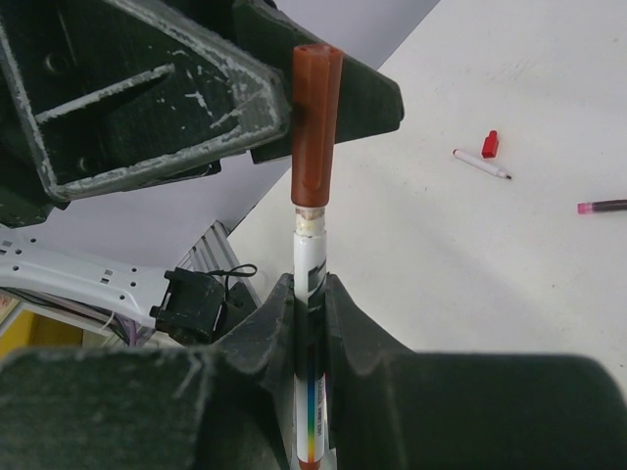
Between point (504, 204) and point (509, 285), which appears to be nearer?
point (509, 285)

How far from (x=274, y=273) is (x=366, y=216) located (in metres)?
0.168

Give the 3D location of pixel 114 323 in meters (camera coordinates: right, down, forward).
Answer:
(-0.405, 0.174, 0.763)

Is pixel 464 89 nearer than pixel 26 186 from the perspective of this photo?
No

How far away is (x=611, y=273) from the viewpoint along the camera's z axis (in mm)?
312

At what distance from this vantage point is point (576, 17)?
0.475 m

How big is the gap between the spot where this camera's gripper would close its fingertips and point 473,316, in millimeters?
271

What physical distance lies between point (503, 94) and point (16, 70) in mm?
514

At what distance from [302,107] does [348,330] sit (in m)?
0.056

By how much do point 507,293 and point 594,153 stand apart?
166mm

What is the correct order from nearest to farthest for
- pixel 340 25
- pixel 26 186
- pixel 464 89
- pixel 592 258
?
pixel 26 186 → pixel 592 258 → pixel 464 89 → pixel 340 25

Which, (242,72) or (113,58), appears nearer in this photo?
(242,72)

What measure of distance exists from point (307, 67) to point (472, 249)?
0.355 metres

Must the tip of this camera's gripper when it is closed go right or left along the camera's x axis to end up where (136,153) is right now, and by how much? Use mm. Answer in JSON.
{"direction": "left", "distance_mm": 52}

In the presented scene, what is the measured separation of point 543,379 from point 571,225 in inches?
15.20

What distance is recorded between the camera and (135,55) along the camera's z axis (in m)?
0.102

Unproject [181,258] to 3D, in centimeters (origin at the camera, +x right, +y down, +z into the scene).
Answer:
(-27.9, 4.5, 79.7)

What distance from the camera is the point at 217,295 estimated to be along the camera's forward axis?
0.475 m

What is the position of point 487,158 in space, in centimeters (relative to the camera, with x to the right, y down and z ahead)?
(20.3, -9.4, 44.7)

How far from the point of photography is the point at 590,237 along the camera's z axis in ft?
1.103

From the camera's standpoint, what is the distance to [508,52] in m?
0.515

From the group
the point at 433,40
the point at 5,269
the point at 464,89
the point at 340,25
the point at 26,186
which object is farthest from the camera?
the point at 340,25

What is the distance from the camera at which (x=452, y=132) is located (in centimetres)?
50.3

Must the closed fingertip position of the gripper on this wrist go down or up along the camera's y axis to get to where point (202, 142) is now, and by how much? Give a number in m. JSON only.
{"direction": "up", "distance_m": 0.042}

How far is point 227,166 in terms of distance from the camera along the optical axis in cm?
74.6

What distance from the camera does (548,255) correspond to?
35.0cm

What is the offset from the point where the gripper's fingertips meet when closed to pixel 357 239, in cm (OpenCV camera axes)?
(5.8, -1.5, 36.5)
